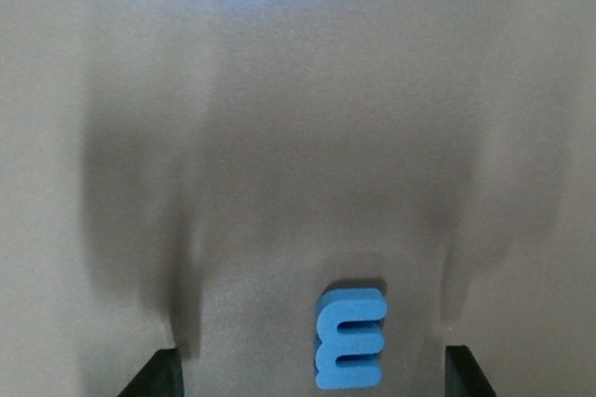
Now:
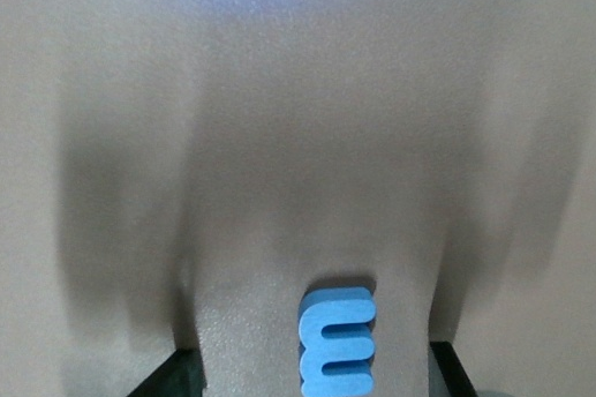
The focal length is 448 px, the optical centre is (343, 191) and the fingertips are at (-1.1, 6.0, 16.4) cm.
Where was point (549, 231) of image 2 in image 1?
[542, 228]
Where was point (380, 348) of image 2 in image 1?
[389, 344]
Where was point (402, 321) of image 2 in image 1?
[410, 318]
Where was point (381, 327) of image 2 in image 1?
[389, 323]
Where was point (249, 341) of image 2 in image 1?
[269, 333]
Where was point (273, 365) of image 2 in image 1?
[290, 356]
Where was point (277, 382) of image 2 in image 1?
[292, 372]
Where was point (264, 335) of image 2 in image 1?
[283, 328]
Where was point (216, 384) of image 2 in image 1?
[235, 372]
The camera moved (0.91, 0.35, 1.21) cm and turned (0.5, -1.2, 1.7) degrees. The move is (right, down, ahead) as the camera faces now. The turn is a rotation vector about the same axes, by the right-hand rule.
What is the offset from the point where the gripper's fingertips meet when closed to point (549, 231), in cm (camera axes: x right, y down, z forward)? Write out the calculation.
Same point in image 1: (542, 228)
Lens distortion: small
With the camera's turn undone = (542, 228) rotated by (-0.5, 1.2, -1.7) degrees = (555, 226)
Shift in x = 555 − 549 = 6 px, too small to triangulate
Depth by eye ≈ 14.6 cm
Right of the camera = (x − centre x) × depth / focal length = (549 − 343) × 14.6 / 448 = 6.7 cm
Down from the camera = (y − centre y) × depth / focal length = (231 − 191) × 14.6 / 448 = 1.3 cm
Offset = (right, down, depth) − fingertips = (6.7, 1.3, 14.6) − (-1.1, 6.0, 16.4) = (7.8, -4.7, -1.8) cm
Is that point where the fingertips would close? no
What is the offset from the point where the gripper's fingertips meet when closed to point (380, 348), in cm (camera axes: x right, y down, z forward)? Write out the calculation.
Same point in image 1: (389, 344)
Lens distortion: small
With the camera's turn undone = (389, 344) rotated by (-0.5, 1.2, -1.7) degrees = (403, 347)
Shift in x = 403 − 380 = 23 px
Pixels from centre = 403 − 343 = 60 px
Depth = (focal length × move right − pixels from centre × move ahead) / shift = (448 × 0.91 − 60 × 1.21) / 23 = (407.68 − 72.6) / 23 = 335.08 / 23 = 14.6 cm
Right of the camera = (x − centre x) × depth / focal length = (380 − 343) × 14.6 / 448 = 1.2 cm
Down from the camera = (y − centre y) × depth / focal length = (348 − 191) × 14.6 / 448 = 5.1 cm
Offset = (right, down, depth) − fingertips = (1.2, 5.1, 14.6) − (-1.1, 6.0, 16.4) = (2.3, -0.9, -1.8) cm
Is that point where the fingertips would close? maybe
